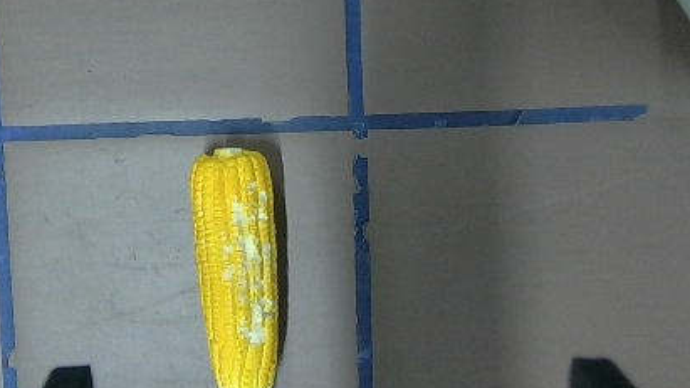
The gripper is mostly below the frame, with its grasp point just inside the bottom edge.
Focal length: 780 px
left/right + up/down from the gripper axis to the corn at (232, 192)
3.4 cm to the left, 3.2 cm down
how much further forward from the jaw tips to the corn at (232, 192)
30.8 cm
